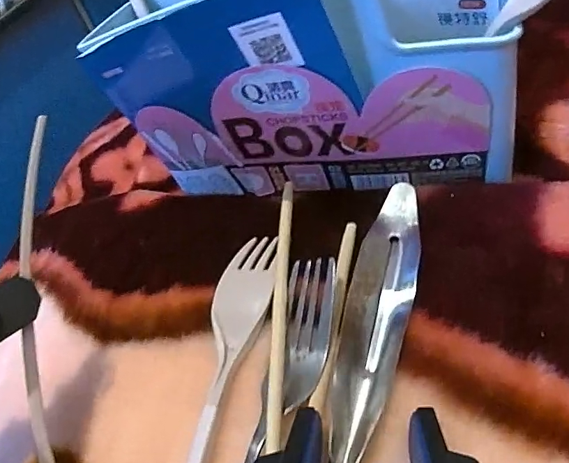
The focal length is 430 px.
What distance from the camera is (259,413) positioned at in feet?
0.445

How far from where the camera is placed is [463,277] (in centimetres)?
14.2

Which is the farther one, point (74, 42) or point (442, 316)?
point (74, 42)

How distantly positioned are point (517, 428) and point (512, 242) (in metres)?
0.072

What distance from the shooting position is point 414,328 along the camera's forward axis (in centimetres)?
13.6

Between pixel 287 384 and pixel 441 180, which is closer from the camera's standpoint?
pixel 287 384

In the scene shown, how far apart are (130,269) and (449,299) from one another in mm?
160

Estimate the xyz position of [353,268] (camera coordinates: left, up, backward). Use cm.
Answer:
(-2.7, -1.4, -16.3)

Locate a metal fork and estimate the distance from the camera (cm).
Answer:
(306, 331), 14.5 cm

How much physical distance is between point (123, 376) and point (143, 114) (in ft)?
0.393

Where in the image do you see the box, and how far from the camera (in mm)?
[319, 59], 143 mm

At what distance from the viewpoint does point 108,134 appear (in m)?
0.380

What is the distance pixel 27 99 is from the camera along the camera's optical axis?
1.820 feet

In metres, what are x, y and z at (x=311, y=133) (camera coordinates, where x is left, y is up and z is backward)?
(-0.010, 0.041, -0.174)

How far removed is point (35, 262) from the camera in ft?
0.912

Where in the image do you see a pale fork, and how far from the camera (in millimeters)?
[236,316], 162 millimeters

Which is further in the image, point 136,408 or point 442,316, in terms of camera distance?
point 136,408

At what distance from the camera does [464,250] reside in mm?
150

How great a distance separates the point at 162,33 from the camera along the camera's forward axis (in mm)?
148

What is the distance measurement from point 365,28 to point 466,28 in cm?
7.4
